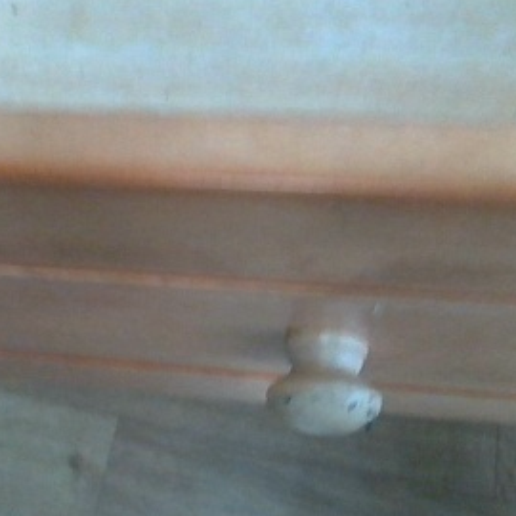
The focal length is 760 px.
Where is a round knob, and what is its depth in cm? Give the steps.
Position in the image: (320, 398)
Opposite edges: (324, 331), (324, 434)
Size in the image = 434 − 331 = 103 px
True size ≈ 2.2 cm
Distance = focal length × true size ÷ size in the image = 760 × 2.2 ÷ 103 = 16.2 cm
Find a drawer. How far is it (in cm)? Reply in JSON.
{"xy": [180, 46], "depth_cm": 27.1}
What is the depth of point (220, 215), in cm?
12.7
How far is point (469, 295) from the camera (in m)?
0.14
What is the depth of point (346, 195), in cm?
11.5
